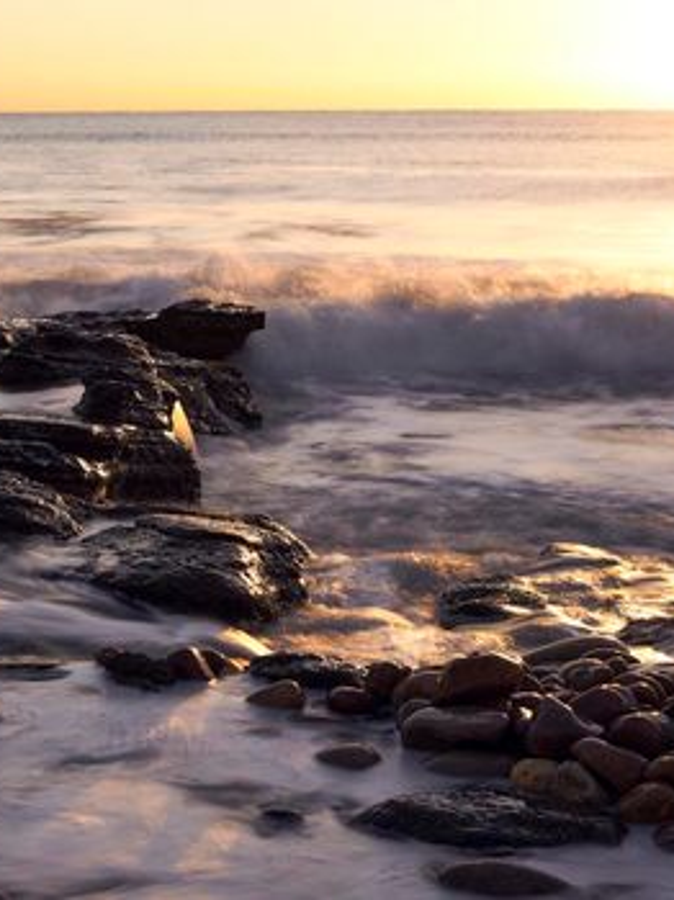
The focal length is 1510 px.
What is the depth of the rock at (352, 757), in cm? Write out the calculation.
Opposite edges: (315, 757), (382, 757)
True span ≈ 17.5 cm
Span in the image = 382 - 315 = 67 px
Distance from the camera = focal length · true span / span in the image = 1510 · 17.5 / 67 = 394.4 cm
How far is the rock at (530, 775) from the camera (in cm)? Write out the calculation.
Opposite edges: (508, 776), (558, 776)
True span ≈ 12.2 cm
Span in the image = 558 - 508 = 50 px
Distance from the camera = focal length · true span / span in the image = 1510 · 12.2 / 50 = 368.4 cm
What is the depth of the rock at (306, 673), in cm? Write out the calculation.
Opposite edges: (249, 662), (365, 680)
True span ≈ 36.0 cm
Span in the image = √((365 - 249)² + (680 - 662)²) = 117 px
Distance from the camera = focal length · true span / span in the image = 1510 · 36.0 / 117 = 464.6 cm
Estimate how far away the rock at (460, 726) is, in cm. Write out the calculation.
Opposite edges: (399, 727), (508, 731)
True span ≈ 28.9 cm
Span in the image = √((508 - 399)² + (731 - 727)²) = 109 px
Distance from the camera = focal length · true span / span in the image = 1510 · 28.9 / 109 = 400.4 cm
